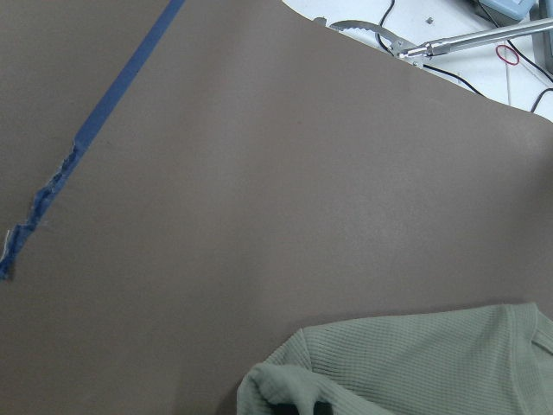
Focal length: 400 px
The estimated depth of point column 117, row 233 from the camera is 0.219 m.
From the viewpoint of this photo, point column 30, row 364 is 0.180 m away.
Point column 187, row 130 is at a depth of 0.261 m.
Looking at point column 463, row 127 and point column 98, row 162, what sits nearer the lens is point column 98, row 162.
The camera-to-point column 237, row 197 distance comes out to 0.249 m.
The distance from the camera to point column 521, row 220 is 0.309 m.
